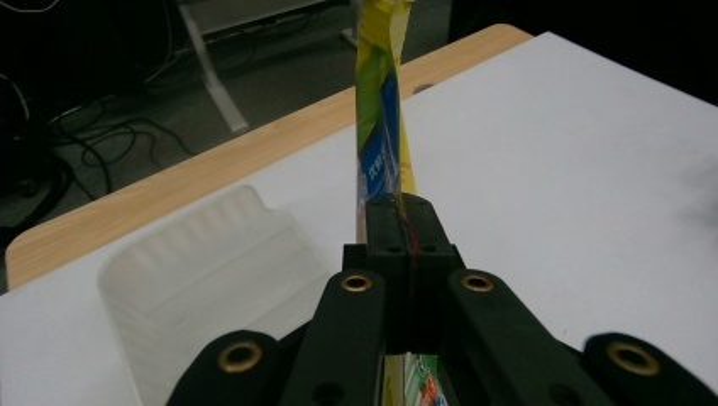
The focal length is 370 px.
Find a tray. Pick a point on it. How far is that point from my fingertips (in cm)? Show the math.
Where the fingertips would meet: at (390, 227), depth: about 11.4 cm
Tray: at (195, 279), depth: about 31.4 cm
Forward = object depth - fingertip depth = 31.4 - 11.4 = 20.0 cm
Right of the fingertips: about -15.0 cm
Down from the fingertips: about 5.8 cm
Total distance = sqrt(forward^2 + right^2 + down^2) = sqrt(20.0^2 + (-15.0)^2 + 5.8^2) = 25.7 cm
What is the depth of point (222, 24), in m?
1.513
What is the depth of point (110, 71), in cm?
154.3
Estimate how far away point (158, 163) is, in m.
1.376
